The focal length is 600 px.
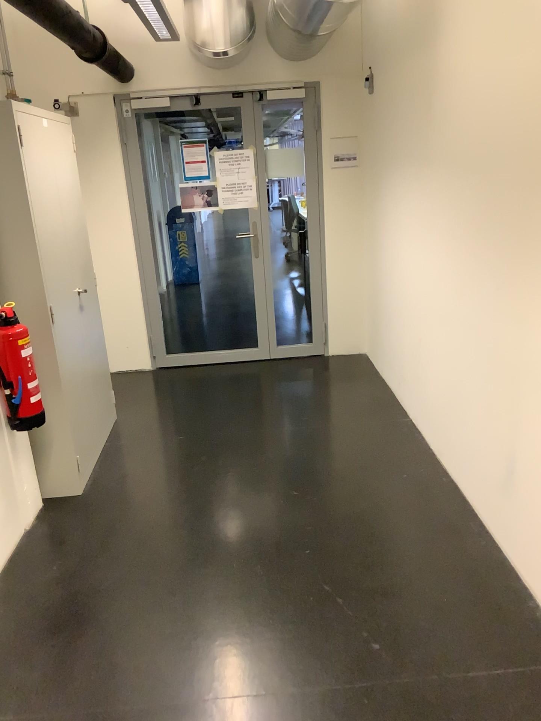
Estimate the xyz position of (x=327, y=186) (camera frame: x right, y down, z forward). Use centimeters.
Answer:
(44, -128, 460)

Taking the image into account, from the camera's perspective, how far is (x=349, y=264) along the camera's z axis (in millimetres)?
4840

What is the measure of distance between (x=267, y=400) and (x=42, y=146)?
7.03 ft

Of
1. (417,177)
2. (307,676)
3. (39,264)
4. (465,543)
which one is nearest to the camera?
(307,676)

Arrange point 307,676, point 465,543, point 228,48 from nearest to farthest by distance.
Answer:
point 307,676 → point 465,543 → point 228,48

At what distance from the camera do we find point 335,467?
321cm

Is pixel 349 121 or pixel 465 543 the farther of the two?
pixel 349 121

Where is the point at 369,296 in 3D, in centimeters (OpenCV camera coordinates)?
(81, -46, 484)

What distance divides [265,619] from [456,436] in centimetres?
128

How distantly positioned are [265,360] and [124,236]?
150 cm

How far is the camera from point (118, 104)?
4383 mm

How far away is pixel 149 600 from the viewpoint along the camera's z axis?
230 cm

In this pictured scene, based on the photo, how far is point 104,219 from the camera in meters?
4.65

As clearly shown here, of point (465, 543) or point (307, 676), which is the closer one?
point (307, 676)

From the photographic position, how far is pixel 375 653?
199 centimetres

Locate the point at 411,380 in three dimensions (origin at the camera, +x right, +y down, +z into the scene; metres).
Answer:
(0.85, 0.17, 3.59)

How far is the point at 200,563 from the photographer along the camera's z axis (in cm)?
249

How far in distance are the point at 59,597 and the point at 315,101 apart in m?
3.70

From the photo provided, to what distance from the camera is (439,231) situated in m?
2.92

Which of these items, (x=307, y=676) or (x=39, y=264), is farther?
(x=39, y=264)

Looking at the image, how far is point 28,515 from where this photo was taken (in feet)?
9.07

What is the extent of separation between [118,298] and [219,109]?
1.66 metres

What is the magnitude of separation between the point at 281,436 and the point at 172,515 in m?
0.97
